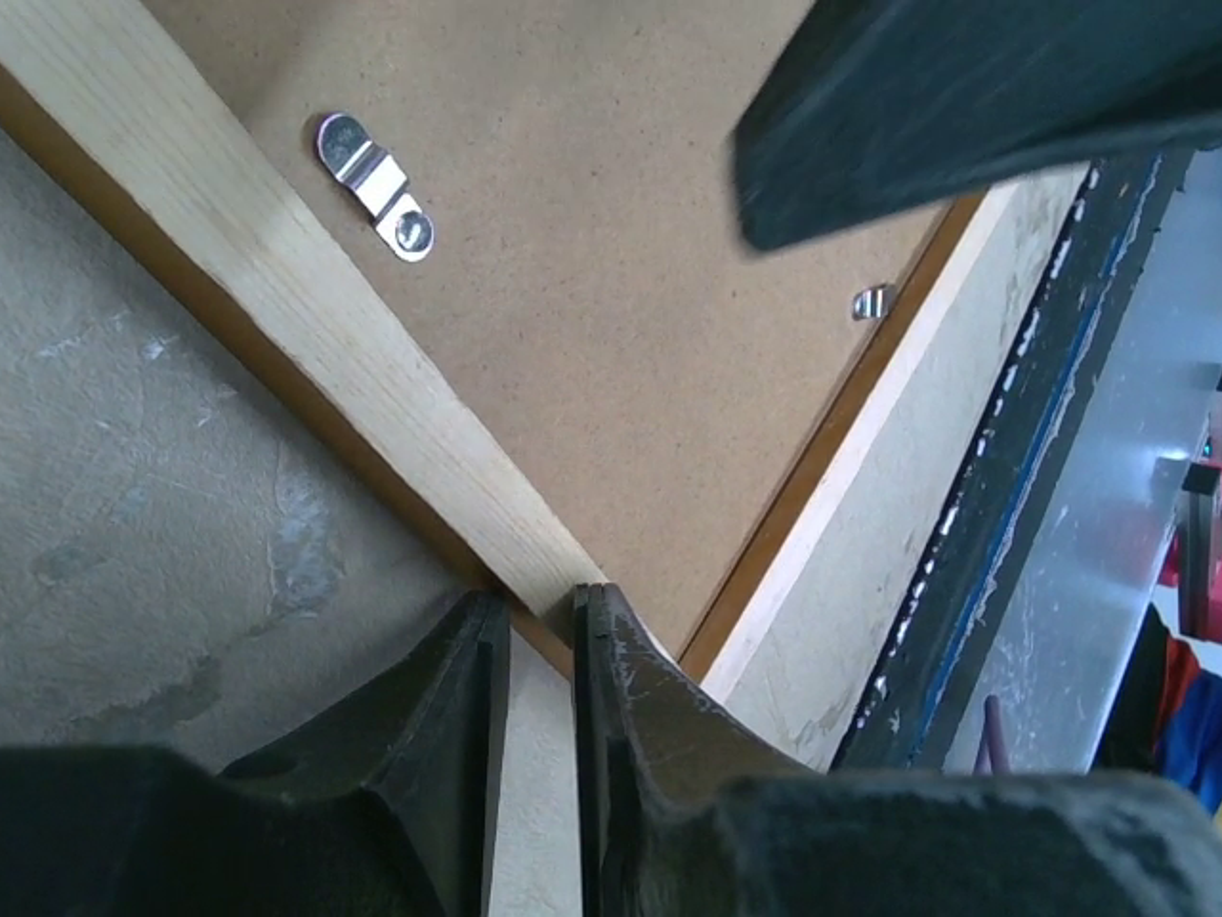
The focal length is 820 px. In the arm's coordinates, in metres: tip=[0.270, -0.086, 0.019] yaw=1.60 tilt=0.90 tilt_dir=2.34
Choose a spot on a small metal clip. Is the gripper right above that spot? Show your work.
Small metal clip: at (358, 161)
Going straight down, the gripper lands at: (543, 605)
Offset right in the image ≈ -0.029 m
Offset up in the image ≈ 0.074 m
Image right, in the arm's axes = (cos(yaw), sin(yaw)) = (cos(1.60), sin(1.60)) = (-0.029, 1.000)
Image up, in the arm's axes = (-sin(yaw), cos(yaw)) = (-1.000, -0.029)
Move = offset right × image right + offset up × image up = -0.029 × (-0.029, 1.000) + 0.074 × (-1.000, -0.029) = (-0.073, -0.031) m
Target = tip + move = (0.270, -0.086) + (-0.073, -0.031) = (0.197, -0.117) m
Distance to move = √((-0.073)² + (-0.031)²) = 0.079 m
Lined up (within 0.02 m)? 0.079 ≥ 0.02, so no
